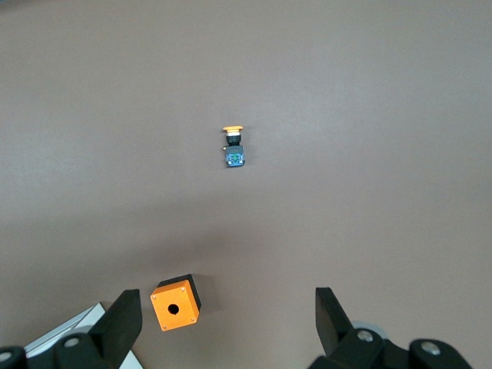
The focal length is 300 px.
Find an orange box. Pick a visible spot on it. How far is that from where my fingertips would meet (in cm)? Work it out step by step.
Where the fingertips would meet: at (228, 294), depth ≈ 16.4 cm
Orange box: at (174, 299), depth ≈ 57.2 cm
Ahead = object depth − fingertip depth = 57.2 − 16.4 = 40.8 cm
Right of the fingertips ≈ -13.0 cm
Down from the fingertips ≈ 16.0 cm
Total distance = √(ahead² + right² + down²) = √(40.8² + (-13.0)² + 16.0²) = 45.7 cm
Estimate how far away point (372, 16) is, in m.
0.56
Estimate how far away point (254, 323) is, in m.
0.64
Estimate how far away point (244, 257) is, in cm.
62.4
